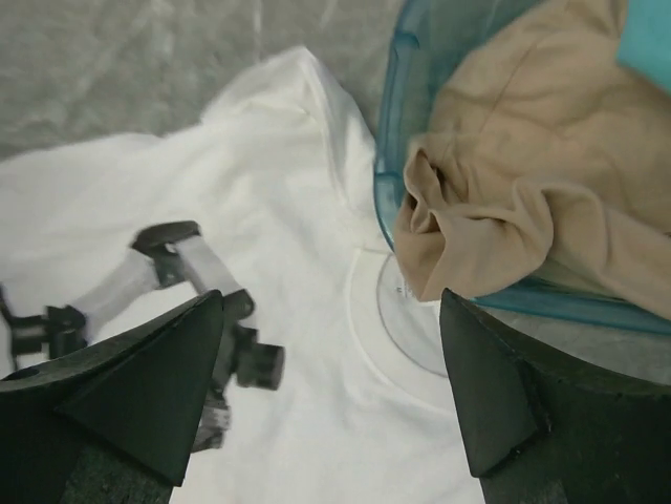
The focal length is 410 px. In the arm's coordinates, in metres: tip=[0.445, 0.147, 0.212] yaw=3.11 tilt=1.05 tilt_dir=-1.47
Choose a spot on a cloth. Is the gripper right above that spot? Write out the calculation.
Cloth: pixel (271, 172)
Going straight down, the gripper lands at: (395, 310)
Error right in the image ≈ -0.111 m
Error up in the image ≈ 0.125 m
Image right, in the arm's axes = (cos(yaw), sin(yaw)) = (cos(3.11), sin(3.11)) = (-1.000, 0.032)
Image up, in the arm's axes = (-sin(yaw), cos(yaw)) = (-0.032, -1.000)
Move = error right * image right + error up * image up = -0.111 * (-1.000, 0.032) + 0.125 * (-0.032, -1.000) = (0.107, -0.129) m
Target = tip + move = (0.445, 0.147) + (0.107, -0.129) = (0.552, 0.018) m
Length of the move = sqrt(0.107^2 + (-0.129)^2) = 0.168 m
Lined up (within 0.02 m)? 0.168 >= 0.02, so no
